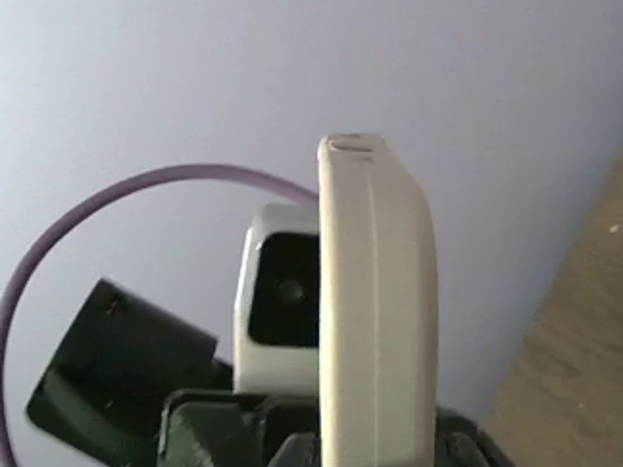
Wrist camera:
Input: I'm wondering how far the spot at pixel <329, 402> is from the spot at pixel <191, 60>. (in centimeters) Use a full sentence.
Output: Taking depth into account, the spot at pixel <191, 60> and the spot at pixel <329, 402> are 62.7 cm apart.
Input: What distance is there between the spot at pixel <331, 368> and the spot at pixel <364, 175>, in centimeters? Use a full sentence.
Output: A string stretched from the spot at pixel <331, 368> to the spot at pixel <364, 175> would measure 2.1 cm.
Input: So how far away from us is the spot at pixel <331, 368> in this picture, in centimeters? Use a full sentence.
Output: The picture puts the spot at pixel <331, 368> at a depth of 7.6 cm.
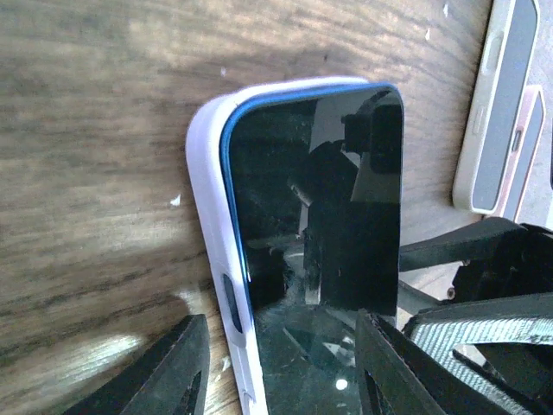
Input: I'm wondering how far the spot at pixel <294, 369> is from the spot at pixel <477, 41>. (in centimeters) Use a full sentence.
Output: Taking depth into account, the spot at pixel <477, 41> and the spot at pixel <294, 369> are 21.6 cm apart.
Input: What distance is there between the spot at pixel <335, 248> and the spot at pixel <428, 139>, in centimeters? Use a full sentence.
Output: A string stretched from the spot at pixel <335, 248> to the spot at pixel <428, 139> would measure 11.0 cm.
Input: So how far away from us is the spot at pixel <45, 278> in this picture, in centimeters? Use a full sentence.
Output: The picture puts the spot at pixel <45, 278> at a depth of 6.8 cm.
